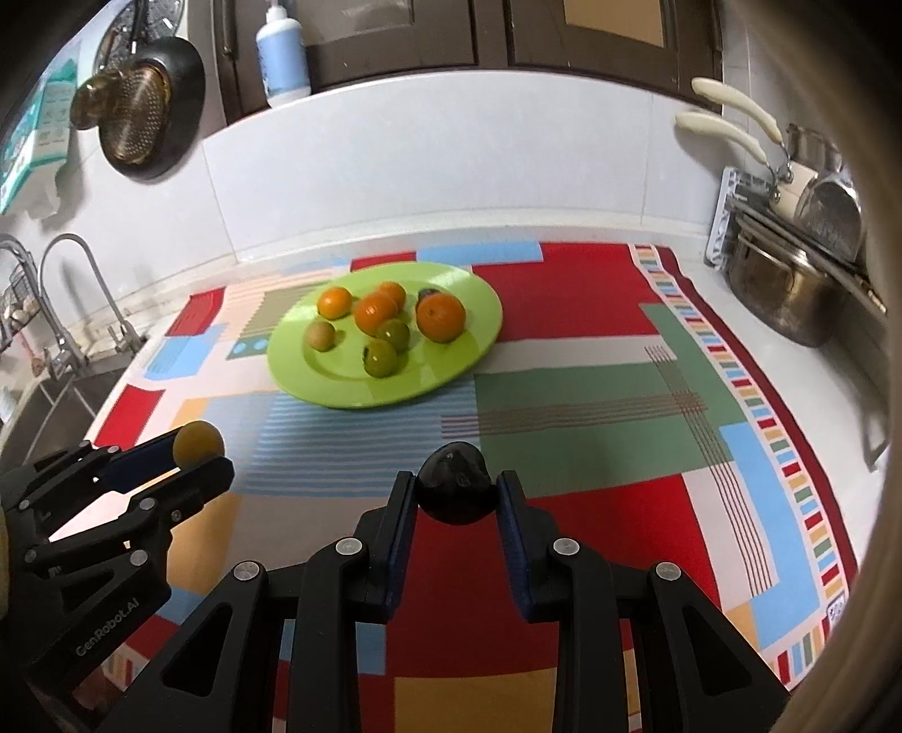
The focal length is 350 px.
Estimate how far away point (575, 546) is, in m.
0.074
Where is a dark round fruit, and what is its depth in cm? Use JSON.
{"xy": [456, 482], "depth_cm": 10.5}
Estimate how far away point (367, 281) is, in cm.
36.6
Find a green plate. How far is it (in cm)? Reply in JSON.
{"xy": [478, 354], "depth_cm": 25.5}
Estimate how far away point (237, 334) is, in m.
0.348
